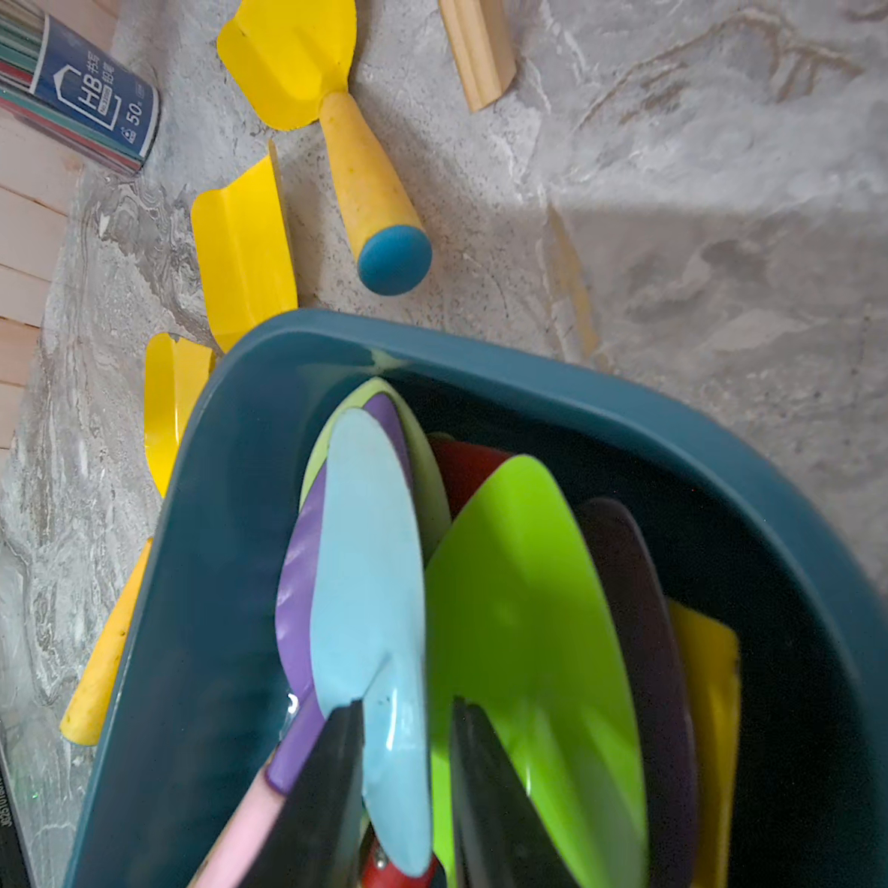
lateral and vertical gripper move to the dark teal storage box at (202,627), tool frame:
left: 0.070 metres; down: 0.038 metres
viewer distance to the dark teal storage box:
0.167 metres
